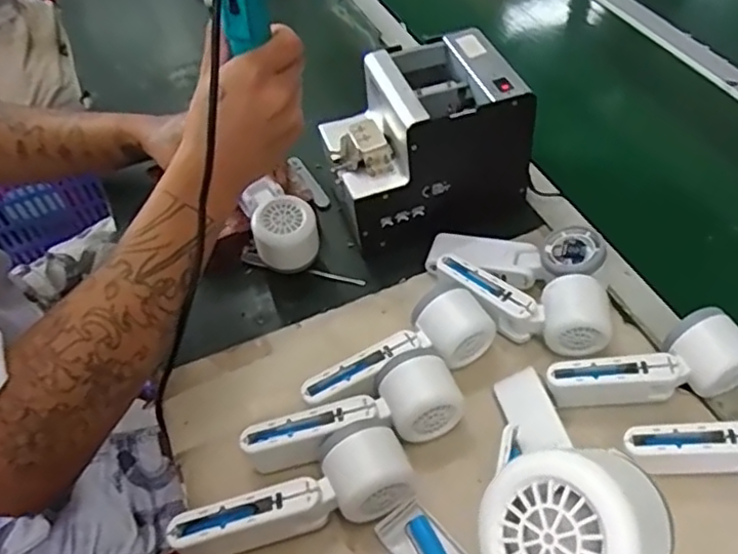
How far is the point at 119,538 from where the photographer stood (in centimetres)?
69.7

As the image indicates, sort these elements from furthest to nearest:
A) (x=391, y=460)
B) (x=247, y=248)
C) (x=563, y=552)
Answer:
(x=247, y=248) > (x=391, y=460) > (x=563, y=552)

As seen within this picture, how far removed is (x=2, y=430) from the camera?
0.421 meters

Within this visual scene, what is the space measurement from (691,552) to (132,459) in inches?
21.78

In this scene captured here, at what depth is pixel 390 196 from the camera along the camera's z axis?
1.980ft

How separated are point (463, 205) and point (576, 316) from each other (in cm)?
17.2

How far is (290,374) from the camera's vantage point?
0.567m

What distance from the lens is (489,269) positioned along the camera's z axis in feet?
1.936

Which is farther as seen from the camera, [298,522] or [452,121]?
[452,121]

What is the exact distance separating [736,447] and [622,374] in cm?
9.4

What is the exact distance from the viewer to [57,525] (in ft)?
2.215

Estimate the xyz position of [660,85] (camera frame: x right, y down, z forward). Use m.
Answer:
(0.712, -0.467, 1.512)

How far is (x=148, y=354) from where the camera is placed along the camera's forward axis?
483mm

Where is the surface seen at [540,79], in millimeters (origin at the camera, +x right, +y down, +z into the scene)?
(445, -510, 1631)

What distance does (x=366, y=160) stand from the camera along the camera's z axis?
0.612 metres

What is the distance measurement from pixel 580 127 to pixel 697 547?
137.6 centimetres

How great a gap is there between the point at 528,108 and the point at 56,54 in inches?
42.28

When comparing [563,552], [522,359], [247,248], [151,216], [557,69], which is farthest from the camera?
[557,69]

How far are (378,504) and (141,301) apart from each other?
0.728 feet

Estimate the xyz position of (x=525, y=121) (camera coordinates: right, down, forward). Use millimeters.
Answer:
(144, -142, 579)

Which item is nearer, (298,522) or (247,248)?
(298,522)

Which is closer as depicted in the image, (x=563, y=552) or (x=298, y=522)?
(x=563, y=552)

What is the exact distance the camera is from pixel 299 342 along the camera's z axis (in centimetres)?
59.2
